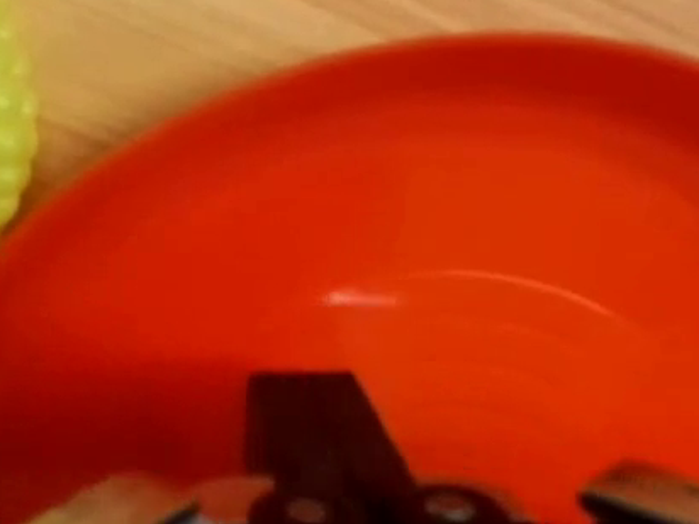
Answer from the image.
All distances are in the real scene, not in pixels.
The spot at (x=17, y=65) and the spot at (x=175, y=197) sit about 1.2 inches from each other.
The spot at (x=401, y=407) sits 7.6 inches from the camera.
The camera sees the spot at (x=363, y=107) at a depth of 7.0 inches.
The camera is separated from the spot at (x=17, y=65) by 6.3 inches.
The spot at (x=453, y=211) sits 7.4 inches from the camera.
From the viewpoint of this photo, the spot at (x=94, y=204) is 6.5 inches away.
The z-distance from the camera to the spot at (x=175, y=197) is 6.9 inches.
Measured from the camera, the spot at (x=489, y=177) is 7.4 inches away.
